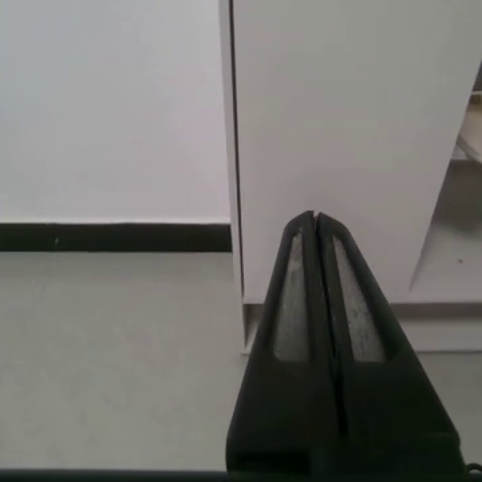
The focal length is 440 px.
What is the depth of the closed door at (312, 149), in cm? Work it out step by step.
Real size ~ 23.5 cm
Edge pixels: (238, 149), (451, 149)
Size in pixels = 451 - 238 = 213 px
Distance from the camera = focal length * real size / size in pixels = 440 * 23.5 / 213 = 48.5 cm
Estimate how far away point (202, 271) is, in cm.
88.0
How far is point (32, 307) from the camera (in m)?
0.808
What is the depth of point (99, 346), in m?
0.748
